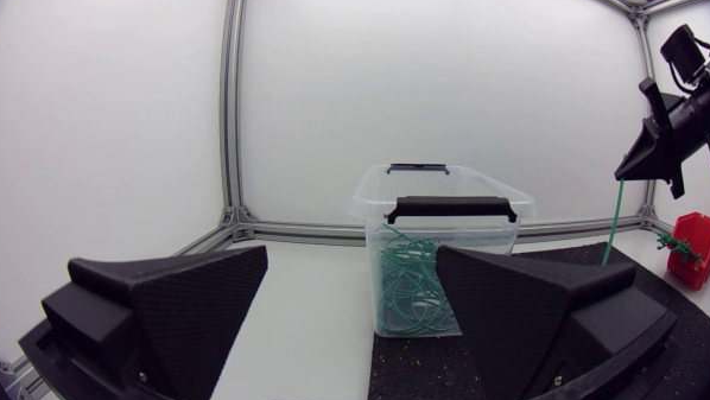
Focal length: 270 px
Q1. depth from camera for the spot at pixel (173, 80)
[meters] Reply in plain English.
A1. Maybe 0.399m.

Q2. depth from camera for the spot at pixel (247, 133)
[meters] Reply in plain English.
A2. Maybe 0.626m.

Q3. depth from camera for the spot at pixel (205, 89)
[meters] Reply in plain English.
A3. Maybe 0.510m.

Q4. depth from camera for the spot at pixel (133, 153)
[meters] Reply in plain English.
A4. Maybe 0.328m.

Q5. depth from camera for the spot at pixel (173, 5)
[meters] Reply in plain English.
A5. Maybe 0.333m.

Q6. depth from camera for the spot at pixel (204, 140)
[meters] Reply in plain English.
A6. Maybe 0.532m.

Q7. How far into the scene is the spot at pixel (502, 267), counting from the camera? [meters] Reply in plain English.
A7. About 0.064m from the camera.

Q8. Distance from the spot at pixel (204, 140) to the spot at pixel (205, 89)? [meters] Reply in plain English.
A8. approx 0.119m

